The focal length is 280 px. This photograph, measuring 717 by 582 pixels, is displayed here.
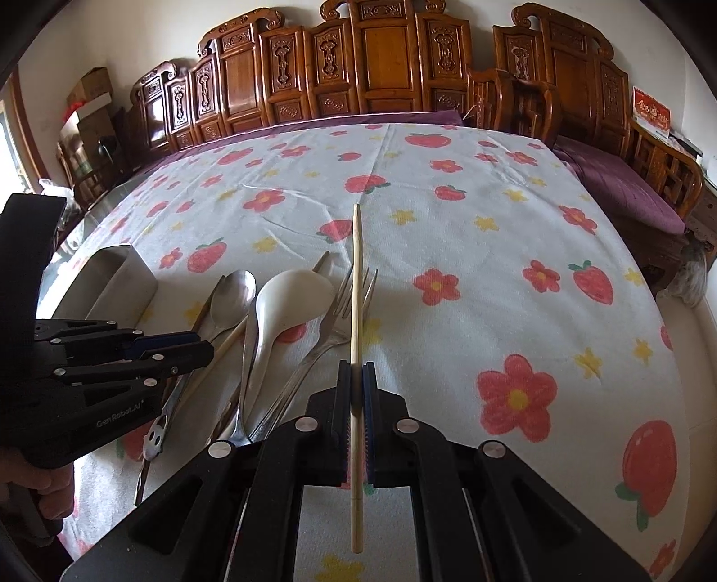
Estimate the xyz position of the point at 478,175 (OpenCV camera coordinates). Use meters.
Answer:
(0.155, -0.152, 0.314)

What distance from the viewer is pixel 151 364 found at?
0.115m

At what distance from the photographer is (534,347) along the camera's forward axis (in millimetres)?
156

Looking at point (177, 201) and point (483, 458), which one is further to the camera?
point (177, 201)

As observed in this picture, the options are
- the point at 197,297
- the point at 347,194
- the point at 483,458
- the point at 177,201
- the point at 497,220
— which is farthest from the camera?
the point at 177,201

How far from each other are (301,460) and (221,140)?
58.13 inches

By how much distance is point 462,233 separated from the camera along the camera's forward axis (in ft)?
0.779

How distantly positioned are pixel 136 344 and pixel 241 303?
9.0cm

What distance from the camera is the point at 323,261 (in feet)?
0.755

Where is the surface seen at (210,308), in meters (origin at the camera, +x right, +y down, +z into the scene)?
(-0.126, 0.014, 0.211)

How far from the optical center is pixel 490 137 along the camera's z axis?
42.0cm

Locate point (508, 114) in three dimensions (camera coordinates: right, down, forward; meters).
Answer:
(0.338, -0.404, 0.463)

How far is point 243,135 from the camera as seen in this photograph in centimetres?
106.0

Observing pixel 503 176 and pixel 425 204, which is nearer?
pixel 425 204

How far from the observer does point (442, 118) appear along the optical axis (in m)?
0.839

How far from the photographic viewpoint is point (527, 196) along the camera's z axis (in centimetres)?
27.5

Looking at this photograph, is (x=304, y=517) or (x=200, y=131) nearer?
(x=304, y=517)

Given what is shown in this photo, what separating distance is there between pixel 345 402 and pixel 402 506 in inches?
2.97

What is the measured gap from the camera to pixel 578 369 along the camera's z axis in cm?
13.9

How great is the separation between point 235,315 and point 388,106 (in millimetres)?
1123

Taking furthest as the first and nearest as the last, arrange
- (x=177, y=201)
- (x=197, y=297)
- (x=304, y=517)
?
1. (x=177, y=201)
2. (x=197, y=297)
3. (x=304, y=517)

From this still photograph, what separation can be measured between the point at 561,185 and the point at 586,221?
91mm

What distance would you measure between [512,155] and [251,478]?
49.4 cm
